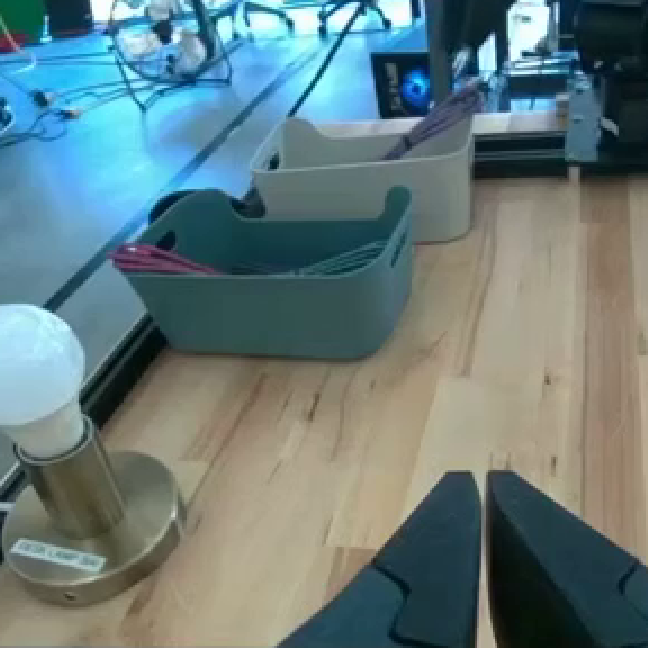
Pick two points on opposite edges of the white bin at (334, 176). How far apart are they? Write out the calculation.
Physical size ≈ 18.4 cm
Opposite edges: (255, 178), (471, 181)
Size in the image = sqrt((471 - 255)^2 + (181 - 178)^2) = 216 px
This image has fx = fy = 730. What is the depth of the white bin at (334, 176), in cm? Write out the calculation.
Distance = focal length * physical size / size in the image = 730 * 18.4 / 216 = 62.2 cm
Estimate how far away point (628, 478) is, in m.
0.415
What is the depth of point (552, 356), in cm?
51.2
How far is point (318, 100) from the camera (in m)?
3.414
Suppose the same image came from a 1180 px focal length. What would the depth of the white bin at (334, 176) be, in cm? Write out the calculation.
Distance = focal length * physical size / size in the image = 1180 * 18.4 / 216 = 100.5 cm
